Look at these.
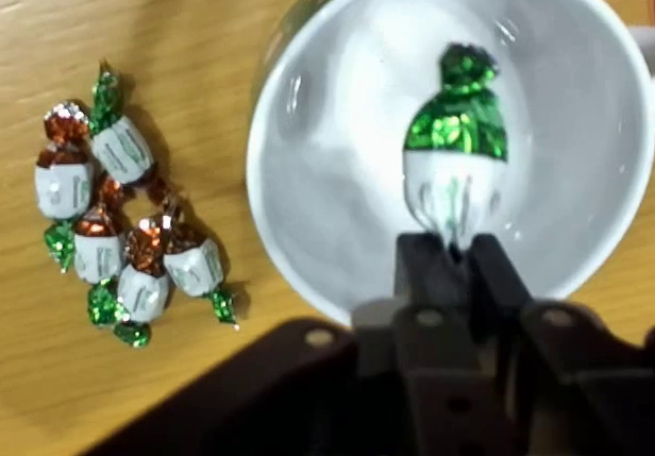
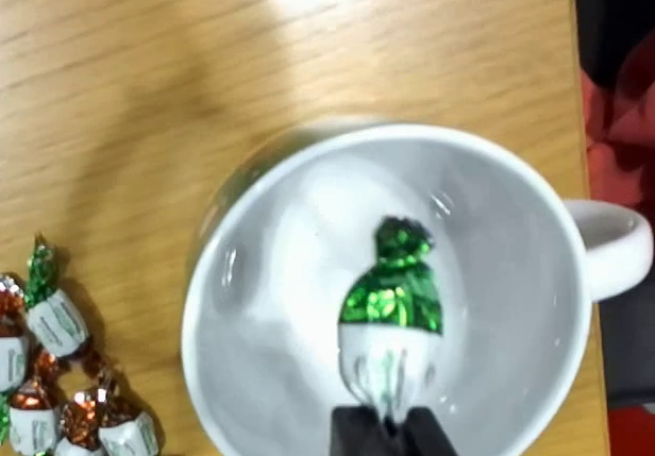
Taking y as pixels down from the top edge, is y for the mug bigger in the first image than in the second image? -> no
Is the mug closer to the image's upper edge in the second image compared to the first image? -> no
